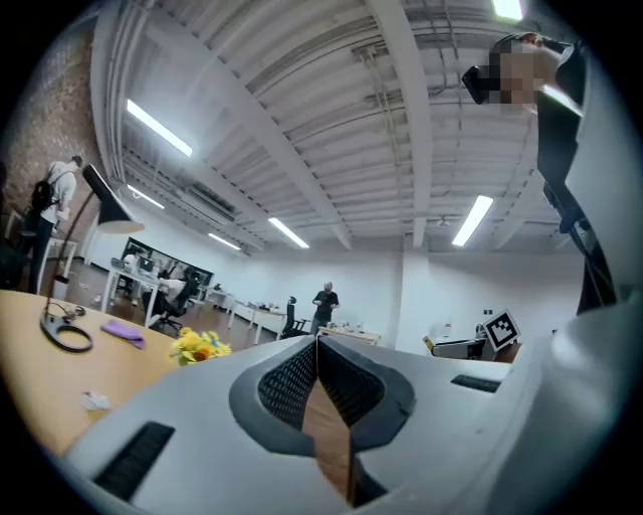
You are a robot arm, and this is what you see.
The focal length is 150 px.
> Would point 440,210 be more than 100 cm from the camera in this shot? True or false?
true
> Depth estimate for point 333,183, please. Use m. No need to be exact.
2.25 m
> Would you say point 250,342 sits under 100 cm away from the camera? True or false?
false
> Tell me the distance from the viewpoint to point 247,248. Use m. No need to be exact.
5.49 m
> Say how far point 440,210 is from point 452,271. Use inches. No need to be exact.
50 in
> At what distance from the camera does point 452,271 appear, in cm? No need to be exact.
247 cm
